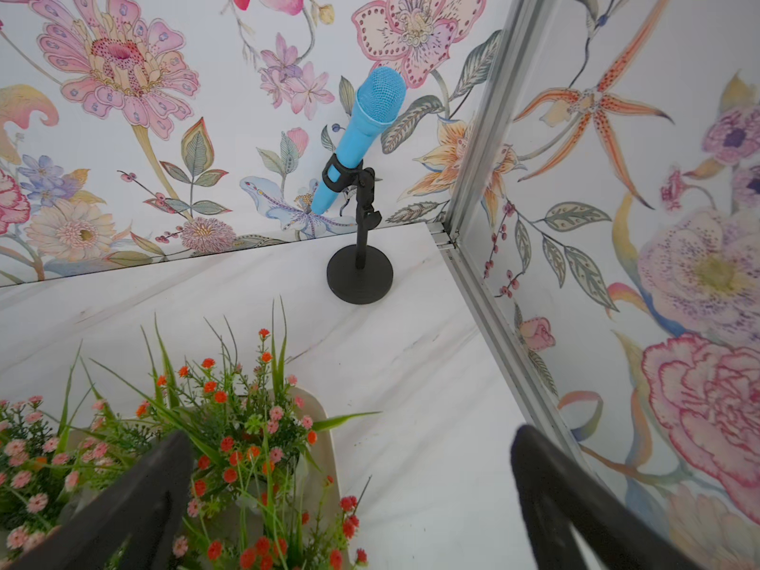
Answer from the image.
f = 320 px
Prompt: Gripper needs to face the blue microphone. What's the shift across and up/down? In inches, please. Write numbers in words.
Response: Right one inch, up four inches.

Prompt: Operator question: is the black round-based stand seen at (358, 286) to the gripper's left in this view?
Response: No.

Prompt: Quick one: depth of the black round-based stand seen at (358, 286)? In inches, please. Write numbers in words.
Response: Twenty inches.

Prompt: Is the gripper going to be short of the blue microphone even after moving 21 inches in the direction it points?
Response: No.

